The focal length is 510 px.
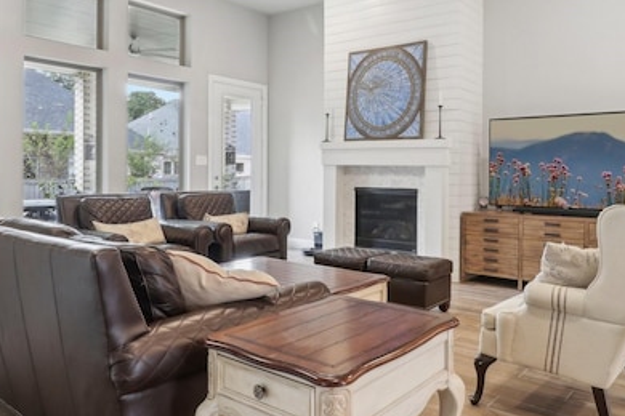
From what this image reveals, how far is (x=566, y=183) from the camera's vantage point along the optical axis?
15.5 feet

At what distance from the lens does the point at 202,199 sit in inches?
232

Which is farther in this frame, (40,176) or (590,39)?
(40,176)

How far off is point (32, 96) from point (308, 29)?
3578mm

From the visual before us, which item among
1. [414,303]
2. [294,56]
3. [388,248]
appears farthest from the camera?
[294,56]

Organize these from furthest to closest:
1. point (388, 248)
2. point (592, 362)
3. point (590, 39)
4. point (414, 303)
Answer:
point (388, 248)
point (590, 39)
point (414, 303)
point (592, 362)

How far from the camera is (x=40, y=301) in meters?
1.91

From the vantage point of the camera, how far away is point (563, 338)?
2.13 meters

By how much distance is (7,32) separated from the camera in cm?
553

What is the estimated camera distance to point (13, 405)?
2366 millimetres

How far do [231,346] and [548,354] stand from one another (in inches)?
58.3

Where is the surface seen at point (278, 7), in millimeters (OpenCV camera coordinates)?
(-462, -2921, 7587)

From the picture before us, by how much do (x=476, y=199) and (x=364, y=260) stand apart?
6.89 ft

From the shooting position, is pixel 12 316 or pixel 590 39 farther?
pixel 590 39

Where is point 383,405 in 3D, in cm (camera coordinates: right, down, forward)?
(20, 54, 140)

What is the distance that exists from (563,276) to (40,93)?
18.8 ft

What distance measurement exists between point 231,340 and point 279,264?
7.10 feet

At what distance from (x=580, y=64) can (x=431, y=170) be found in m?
1.82

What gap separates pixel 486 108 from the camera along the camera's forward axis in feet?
18.0

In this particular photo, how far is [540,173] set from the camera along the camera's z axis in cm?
490

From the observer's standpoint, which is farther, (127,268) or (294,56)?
(294,56)

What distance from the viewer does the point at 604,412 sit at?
199 centimetres

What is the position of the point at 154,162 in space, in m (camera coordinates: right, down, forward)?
(-1.99, -0.59, 7.00)
